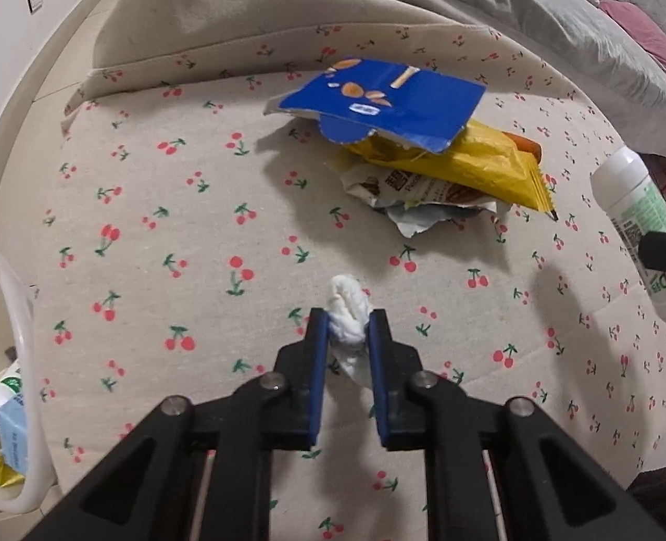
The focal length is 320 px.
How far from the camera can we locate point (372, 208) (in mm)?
165

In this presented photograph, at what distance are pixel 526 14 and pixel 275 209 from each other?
1.014ft

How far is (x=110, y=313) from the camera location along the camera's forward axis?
123mm

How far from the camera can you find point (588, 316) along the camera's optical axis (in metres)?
0.164

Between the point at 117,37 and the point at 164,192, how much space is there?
11.7cm

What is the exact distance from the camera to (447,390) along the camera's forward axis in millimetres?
73

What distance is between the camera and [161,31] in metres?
0.130

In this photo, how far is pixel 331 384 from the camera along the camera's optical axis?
13.2 cm

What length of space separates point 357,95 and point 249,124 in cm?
7.1

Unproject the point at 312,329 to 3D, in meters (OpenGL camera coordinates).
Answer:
(-0.007, -0.020, -0.106)

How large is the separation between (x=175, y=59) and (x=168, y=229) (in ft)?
0.366

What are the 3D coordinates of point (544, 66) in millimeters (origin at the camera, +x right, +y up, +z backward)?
(214, 202, -221)

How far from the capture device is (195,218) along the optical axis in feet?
0.482

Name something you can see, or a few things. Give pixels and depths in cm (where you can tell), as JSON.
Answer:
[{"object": "blue snack box", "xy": [387, 102], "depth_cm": 13.1}, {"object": "white bin", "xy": [12, 360]}, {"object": "yellow wrapper", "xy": [459, 162], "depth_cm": 13.8}, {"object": "cherry-print bed sheet", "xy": [178, 203], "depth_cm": 14.8}, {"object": "crumpled white tissue", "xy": [346, 313], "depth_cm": 12.7}]

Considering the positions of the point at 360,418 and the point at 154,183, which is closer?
the point at 360,418

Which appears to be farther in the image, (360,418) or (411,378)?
(360,418)

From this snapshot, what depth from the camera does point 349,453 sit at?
0.399ft
